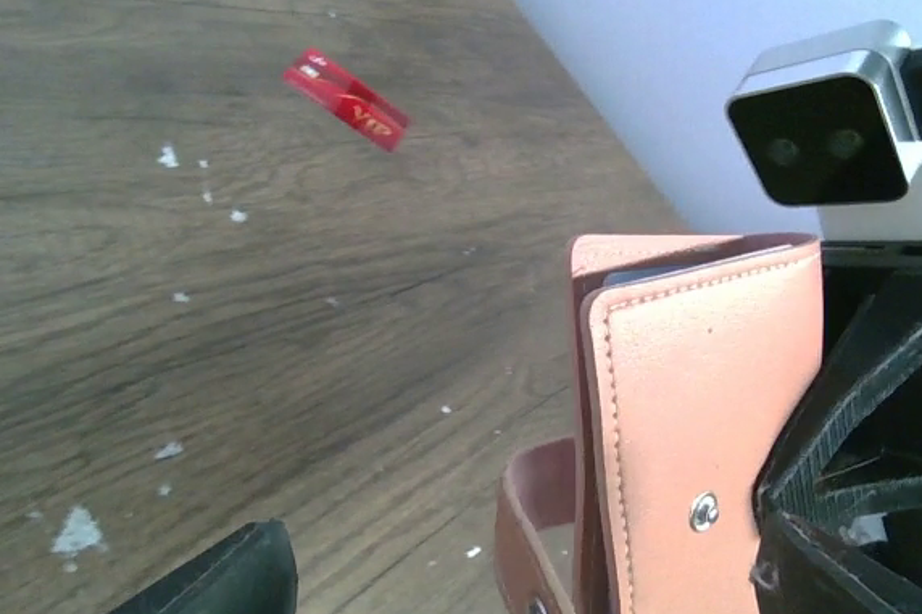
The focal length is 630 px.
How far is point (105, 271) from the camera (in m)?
0.28
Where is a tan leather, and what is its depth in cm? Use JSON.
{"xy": [697, 361], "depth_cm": 12.7}
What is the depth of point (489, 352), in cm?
39.9
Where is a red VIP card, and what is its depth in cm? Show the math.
Position in the image: (319, 79)
Endpoints: (296, 62), (401, 135)
Span in the image = sqrt((401 - 296)^2 + (135 - 62)^2) = 128 px
Physical span: about 8.5 cm
Depth = focal length * physical span / span in the image = 630 * 8.5 / 128 = 41.8 cm
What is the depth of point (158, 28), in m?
0.37
